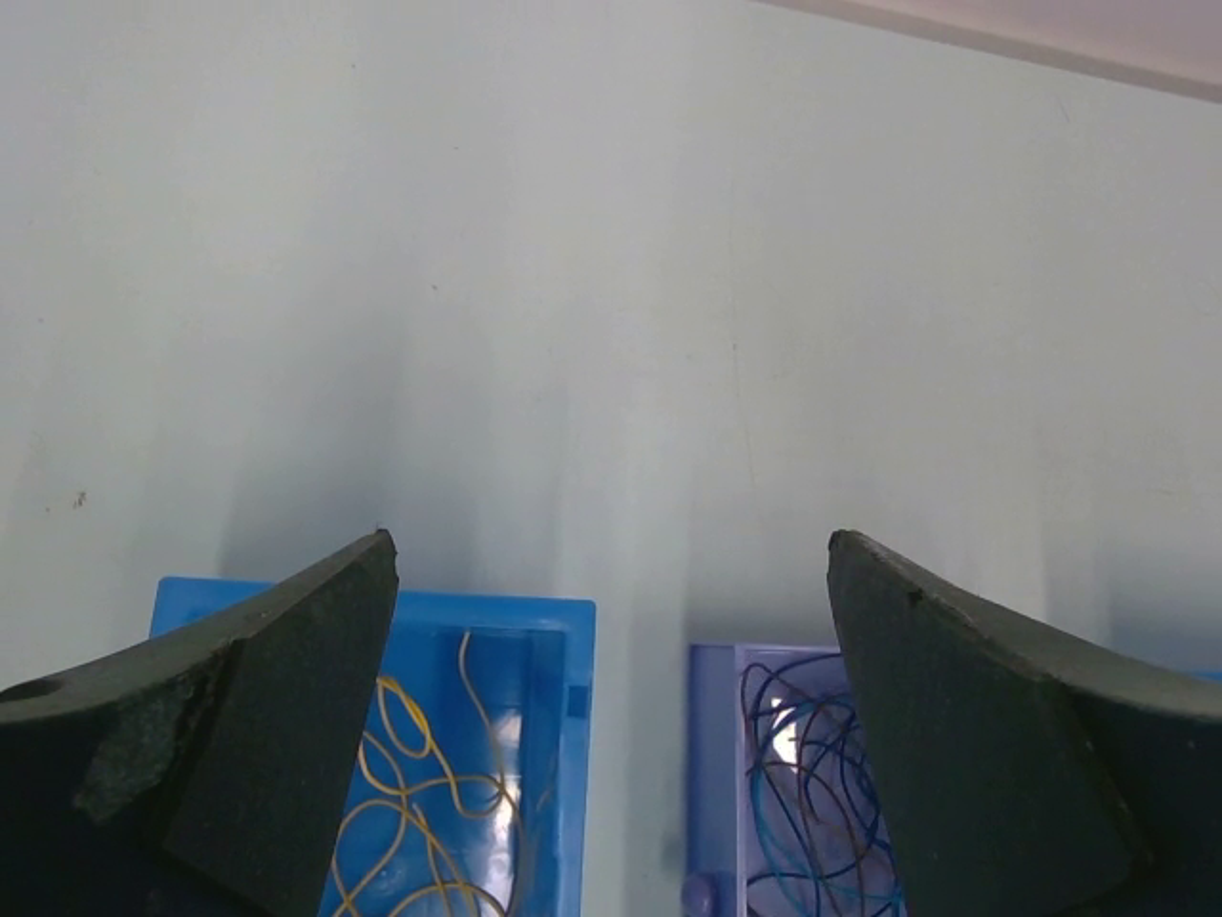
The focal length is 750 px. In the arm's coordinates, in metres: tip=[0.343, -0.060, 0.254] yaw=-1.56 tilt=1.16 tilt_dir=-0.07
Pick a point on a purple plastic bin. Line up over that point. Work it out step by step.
Purple plastic bin: at (722, 835)
Going straight down, the gripper lands at: (549, 607)
Error right in the picture ≈ 0.082 m
Error up in the picture ≈ -0.093 m
Picture right, in the arm's axes = (cos(yaw), sin(yaw)) = (cos(-1.56), sin(-1.56)) = (0.011, -1.000)
Picture up, in the arm's axes = (-sin(yaw), cos(yaw)) = (1.000, 0.011)
Move = error right × picture right + error up × picture up = 0.082 × (0.011, -1.000) + (-0.093) × (1.000, 0.011) = (-0.092, -0.083) m
Target = tip + move = (0.343, -0.060) + (-0.092, -0.083) = (0.251, -0.143) m
Distance to move = √((-0.092)² + (-0.083)²) = 0.124 m
Lined up to begin with (within 0.02 m)? 0.124 ≥ 0.02, so no
